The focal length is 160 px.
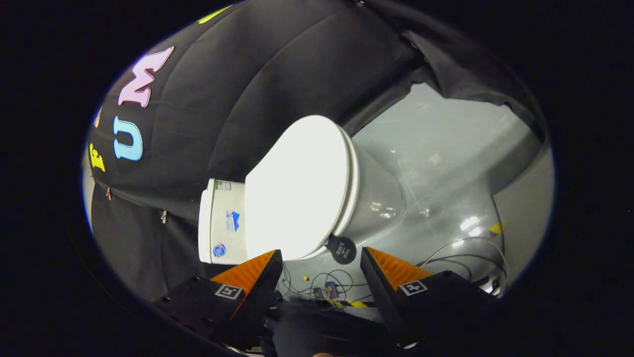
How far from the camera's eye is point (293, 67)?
41.4 cm

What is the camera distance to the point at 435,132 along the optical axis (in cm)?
41.1

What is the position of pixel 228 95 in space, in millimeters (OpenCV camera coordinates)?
(-345, -378, 441)

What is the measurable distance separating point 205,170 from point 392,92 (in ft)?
3.433

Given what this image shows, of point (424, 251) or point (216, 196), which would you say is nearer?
point (424, 251)

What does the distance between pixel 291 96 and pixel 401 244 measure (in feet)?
2.324

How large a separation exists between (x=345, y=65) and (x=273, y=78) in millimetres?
269

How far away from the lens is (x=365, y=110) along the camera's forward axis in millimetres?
637

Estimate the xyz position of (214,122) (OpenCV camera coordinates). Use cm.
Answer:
(-44.3, -29.6, 52.0)

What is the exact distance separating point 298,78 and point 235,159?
53.9 cm

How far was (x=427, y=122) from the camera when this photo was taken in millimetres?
434

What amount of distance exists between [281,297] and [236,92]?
60.63 inches

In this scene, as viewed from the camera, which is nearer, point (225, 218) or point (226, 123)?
point (225, 218)

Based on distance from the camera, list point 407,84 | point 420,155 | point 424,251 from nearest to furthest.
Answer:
point 424,251 → point 420,155 → point 407,84

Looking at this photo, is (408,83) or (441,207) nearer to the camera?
(441,207)

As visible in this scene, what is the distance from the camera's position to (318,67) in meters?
0.431

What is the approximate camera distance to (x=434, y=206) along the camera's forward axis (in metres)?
0.392

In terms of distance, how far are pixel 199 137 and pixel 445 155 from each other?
37.53 inches

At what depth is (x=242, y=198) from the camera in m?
0.573

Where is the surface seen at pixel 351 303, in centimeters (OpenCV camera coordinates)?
(13.7, 60.0, 52.4)

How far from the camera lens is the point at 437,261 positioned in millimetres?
321

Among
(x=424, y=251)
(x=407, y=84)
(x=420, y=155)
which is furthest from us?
(x=407, y=84)

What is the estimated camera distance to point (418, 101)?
46.0 cm
